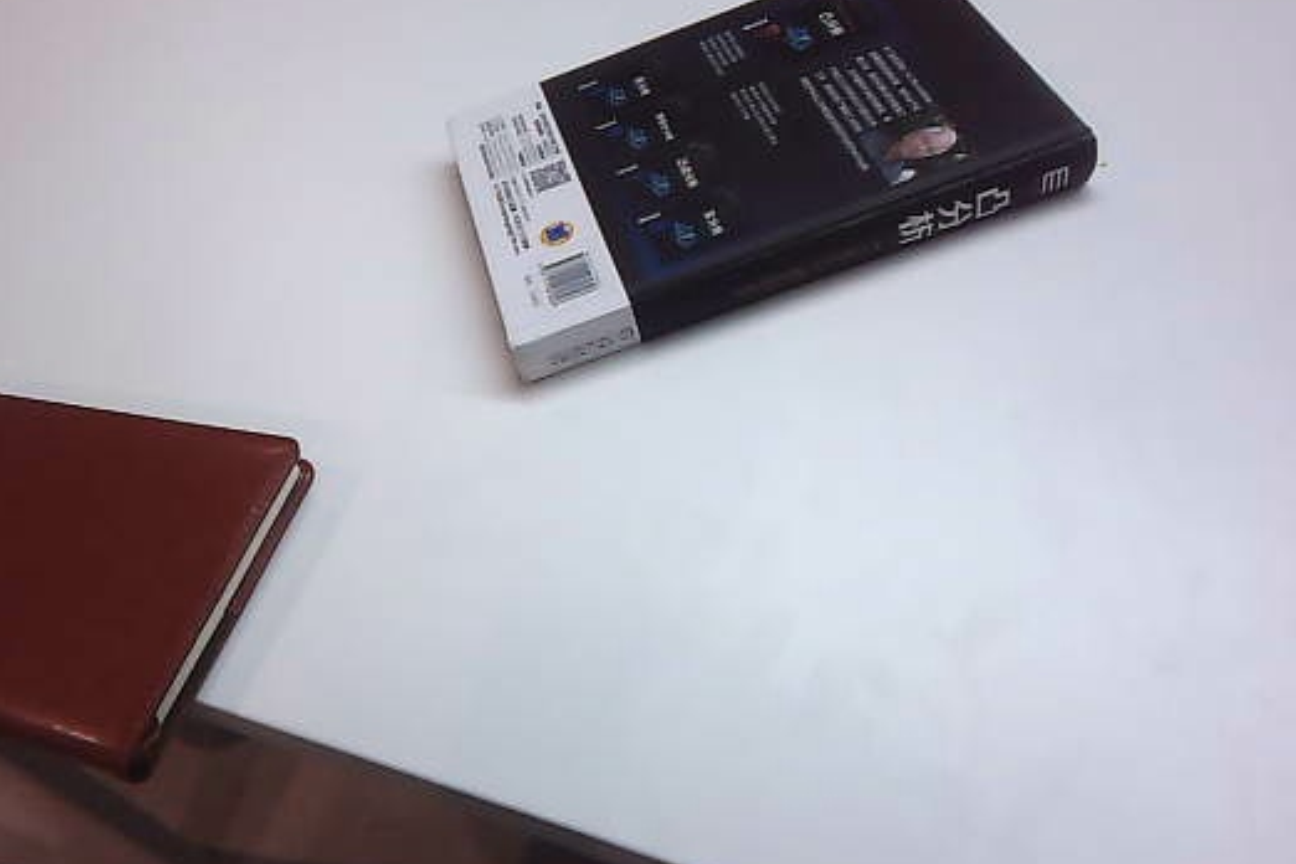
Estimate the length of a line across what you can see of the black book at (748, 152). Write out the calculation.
Real size ≈ 24.4 cm
Edges: (482, 245), (1022, 57)
Size in the image = √((1022 − 482)² + (245 − 57)²) = 572 px
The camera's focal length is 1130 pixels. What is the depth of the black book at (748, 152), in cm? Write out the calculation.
Depth = focal length × real size / size in the image = 1130 × 24.4 / 572 = 48.2 cm
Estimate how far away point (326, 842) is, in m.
1.226
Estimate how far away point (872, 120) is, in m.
0.488
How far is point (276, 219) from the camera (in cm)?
60.6
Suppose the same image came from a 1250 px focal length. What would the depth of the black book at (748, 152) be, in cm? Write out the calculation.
Depth = focal length × real size / size in the image = 1250 × 24.4 / 572 = 53.3 cm
